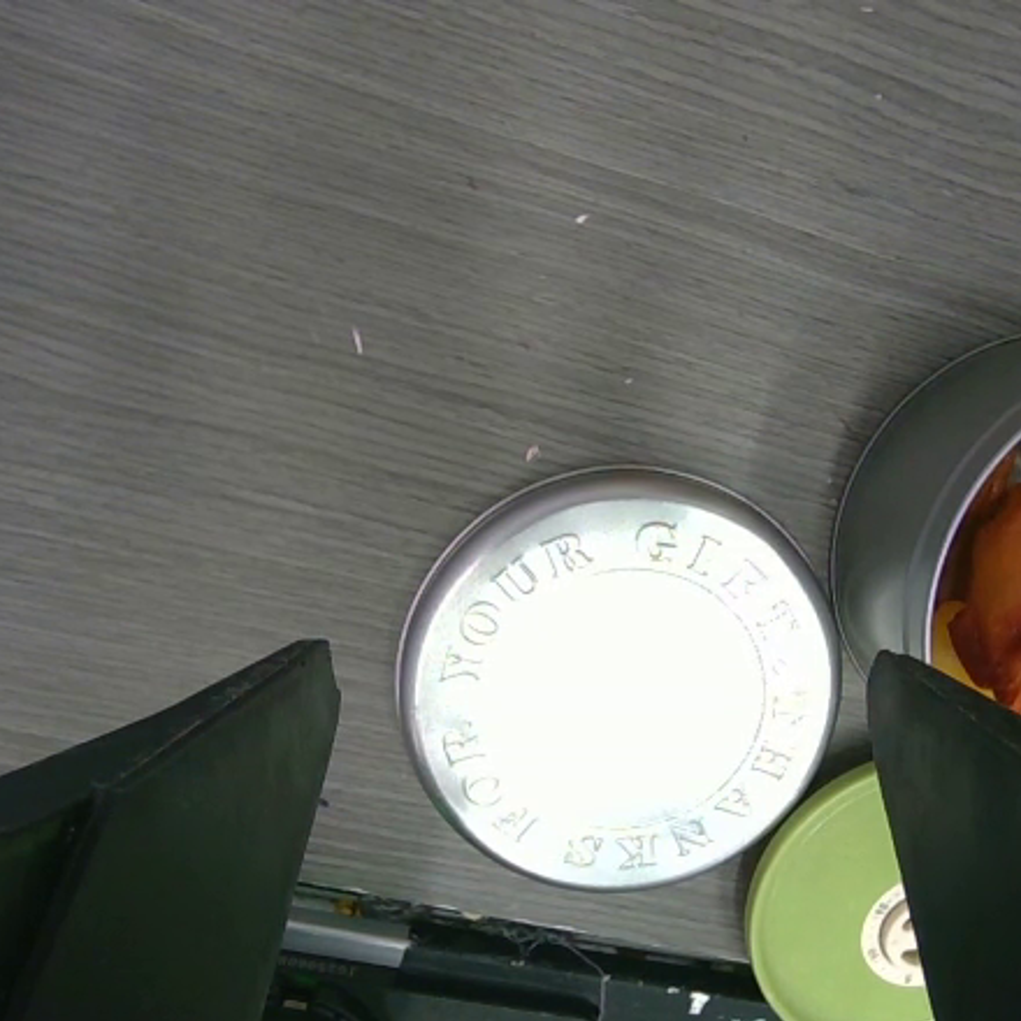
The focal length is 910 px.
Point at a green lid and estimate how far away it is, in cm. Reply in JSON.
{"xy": [831, 940], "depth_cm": 30.1}
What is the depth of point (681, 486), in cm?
25.7
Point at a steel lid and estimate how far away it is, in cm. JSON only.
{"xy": [620, 662], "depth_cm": 26.3}
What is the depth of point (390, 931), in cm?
29.3
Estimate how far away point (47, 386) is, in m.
0.238
